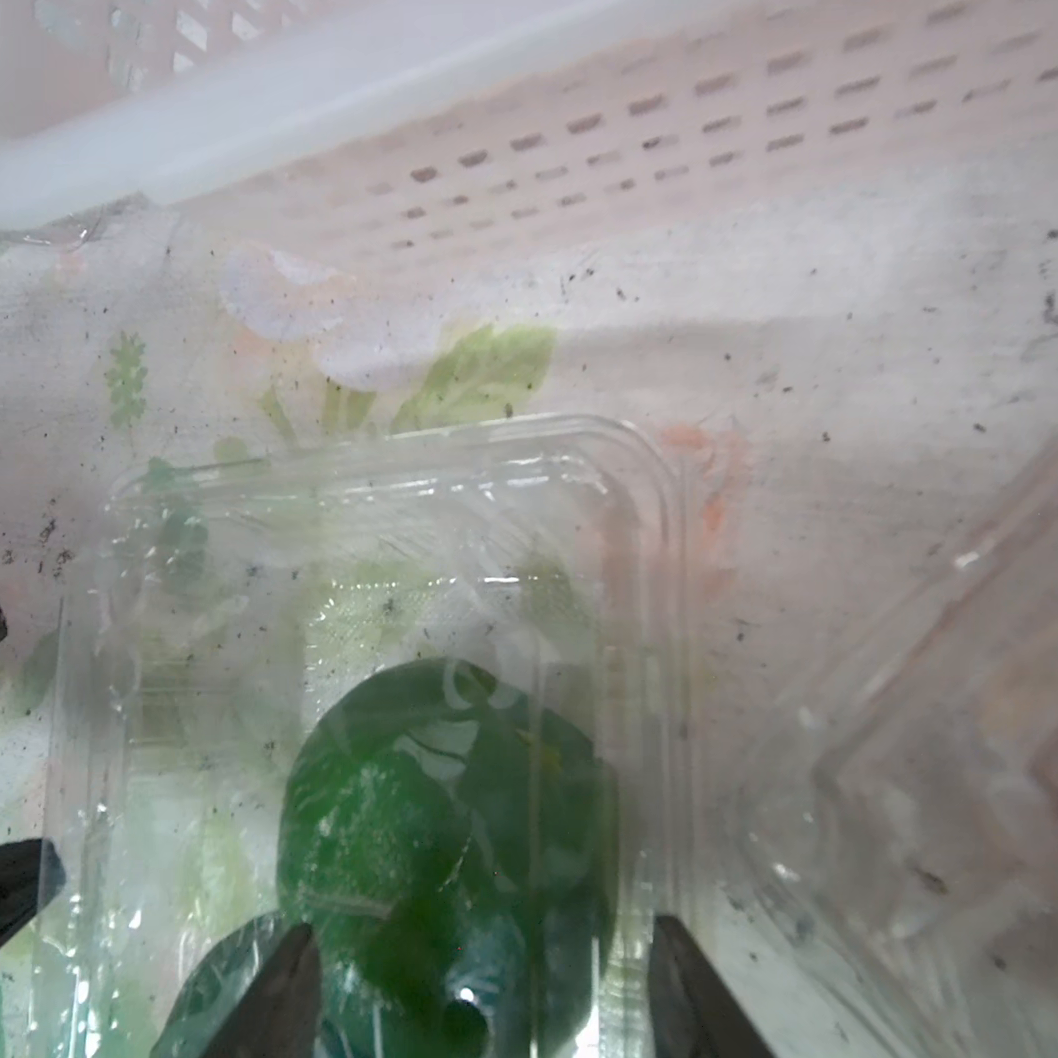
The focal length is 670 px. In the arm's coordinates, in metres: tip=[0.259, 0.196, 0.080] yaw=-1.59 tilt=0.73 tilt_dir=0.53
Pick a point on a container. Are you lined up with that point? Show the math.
Container: at (405, 108)
Going straight down, the gripper lands at: (608, 835)
Gap right in the picture ~ -0.002 m
Gap up in the picture ~ 0.106 m
Picture right, in the arm's axes = (cos(yaw), sin(yaw)) = (cos(-1.59), sin(-1.59)) = (-0.019, -1.000)
Picture up, in the arm's axes = (-sin(yaw), cos(yaw)) = (1.000, -0.019)
Move = gap right * picture right + gap up * picture up = -0.002 * (-0.019, -1.000) + 0.106 * (1.000, -0.019) = (0.106, 0.000) m
Goal = tip + move = (0.259, 0.196) + (0.106, 0.000) = (0.365, 0.196) m
Length of the move = sqrt(0.106**2 + 0.000**2) = 0.106 m
Lined up (within 0.02 m)? 0.106 >= 0.02, so no
